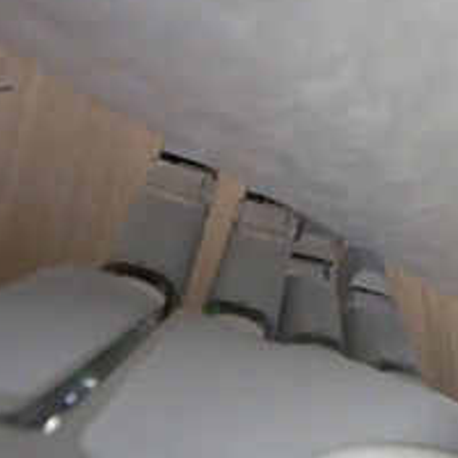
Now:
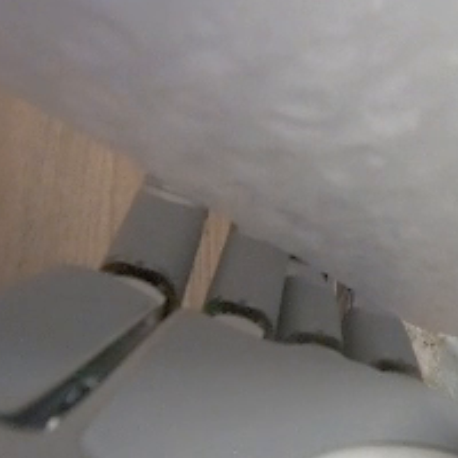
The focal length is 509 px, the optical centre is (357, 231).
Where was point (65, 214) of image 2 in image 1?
[129, 124]
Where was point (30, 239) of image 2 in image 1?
[92, 142]
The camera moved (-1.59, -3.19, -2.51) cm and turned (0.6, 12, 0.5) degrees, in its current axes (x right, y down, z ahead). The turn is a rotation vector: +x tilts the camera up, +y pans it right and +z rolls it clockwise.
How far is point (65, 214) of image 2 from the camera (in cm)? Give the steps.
In image 1: (129, 124)
Lens distortion: small, but non-square pixels can throw off triangulation
Depth by eye ≈ 21.7 cm
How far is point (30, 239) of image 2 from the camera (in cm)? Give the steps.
In image 1: (92, 142)
Lens distortion: small, but non-square pixels can throw off triangulation
Depth by eye ≈ 19.8 cm
